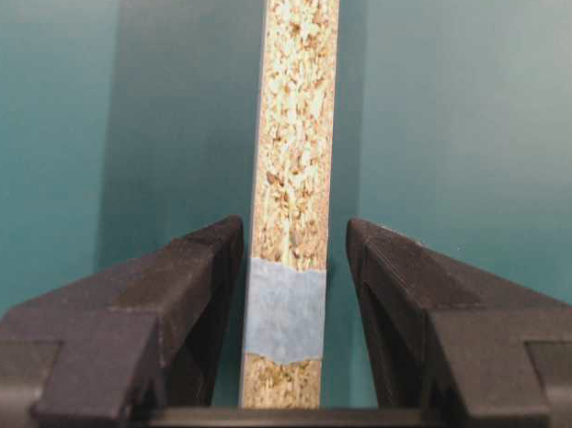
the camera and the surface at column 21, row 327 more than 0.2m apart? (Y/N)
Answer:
N
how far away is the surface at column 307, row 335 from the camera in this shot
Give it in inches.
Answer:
approximately 3.4in
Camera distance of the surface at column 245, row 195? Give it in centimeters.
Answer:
approximately 12.3cm
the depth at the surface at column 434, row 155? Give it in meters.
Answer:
approximately 0.130m
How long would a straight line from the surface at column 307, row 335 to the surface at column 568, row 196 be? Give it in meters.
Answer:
approximately 0.079m
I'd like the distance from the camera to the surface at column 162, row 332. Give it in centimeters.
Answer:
approximately 7.2cm
